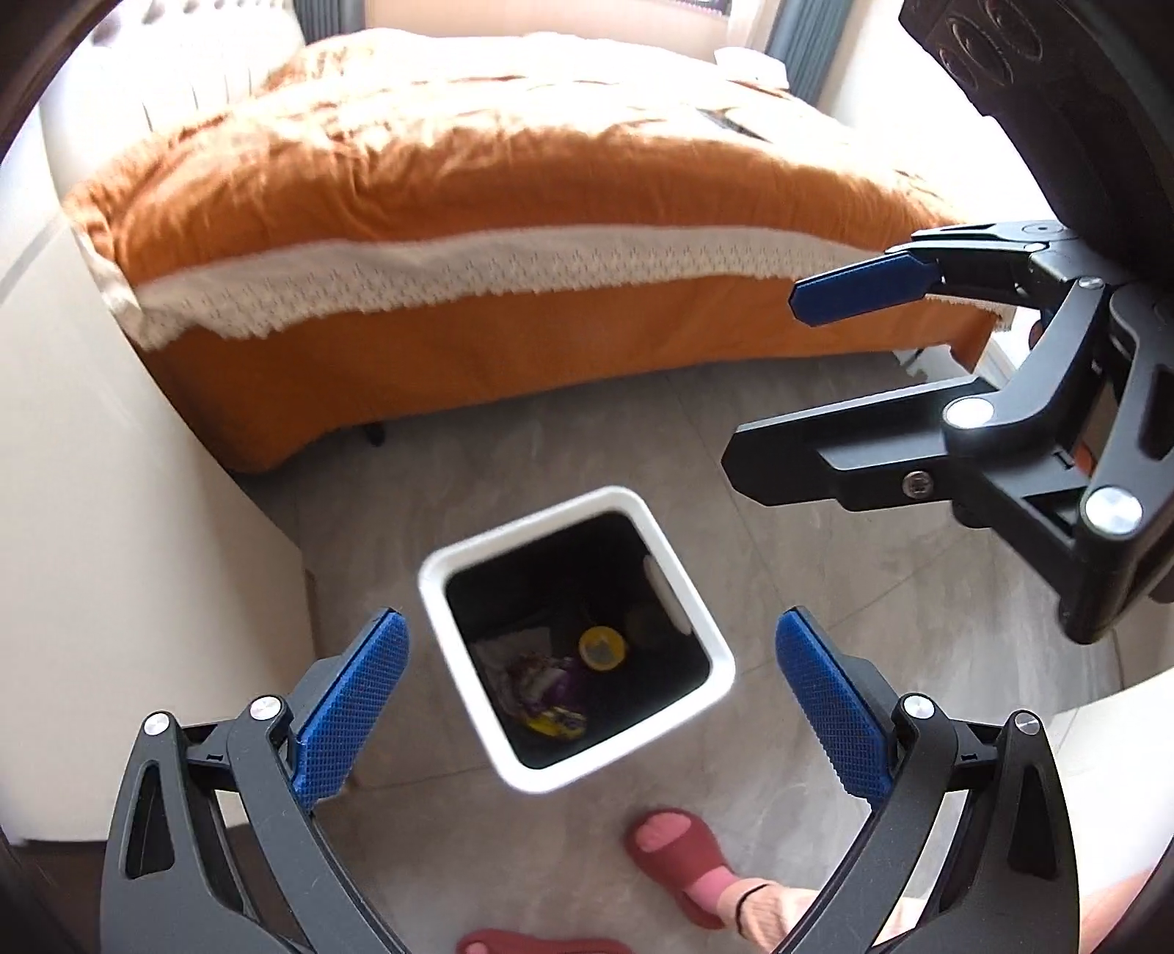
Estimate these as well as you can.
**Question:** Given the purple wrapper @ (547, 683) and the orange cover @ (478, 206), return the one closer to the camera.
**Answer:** orange cover

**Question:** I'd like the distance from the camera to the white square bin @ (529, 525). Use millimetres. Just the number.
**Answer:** 377

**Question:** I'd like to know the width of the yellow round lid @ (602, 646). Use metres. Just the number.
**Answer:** 0.061

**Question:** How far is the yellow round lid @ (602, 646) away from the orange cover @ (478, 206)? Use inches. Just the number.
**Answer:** 20.3

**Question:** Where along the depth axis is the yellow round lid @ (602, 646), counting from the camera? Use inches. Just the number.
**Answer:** 21.1

